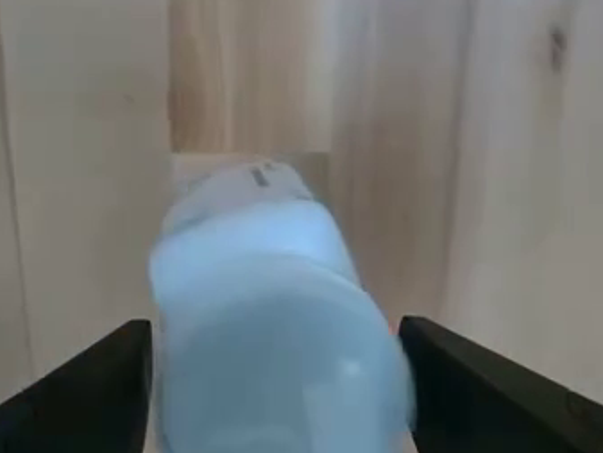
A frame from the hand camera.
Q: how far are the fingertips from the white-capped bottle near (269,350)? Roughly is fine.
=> About 23 millimeters from the white-capped bottle near (269,350).
